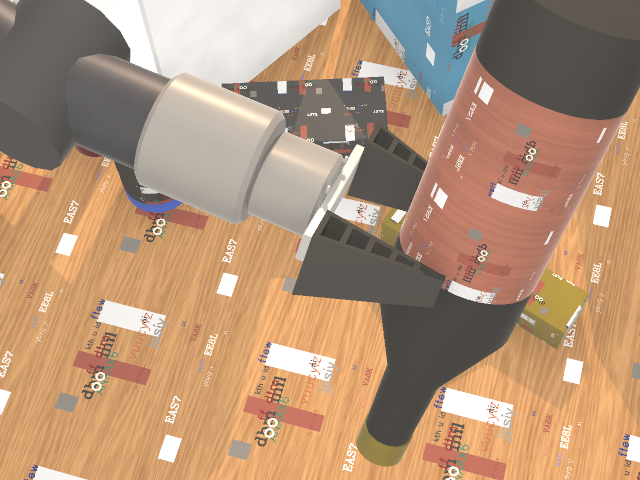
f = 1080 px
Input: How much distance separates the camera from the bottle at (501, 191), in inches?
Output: 19.5
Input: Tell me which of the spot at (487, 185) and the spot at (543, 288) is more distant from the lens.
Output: spot at (543, 288)
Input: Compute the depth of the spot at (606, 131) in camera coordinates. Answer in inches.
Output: 19.1
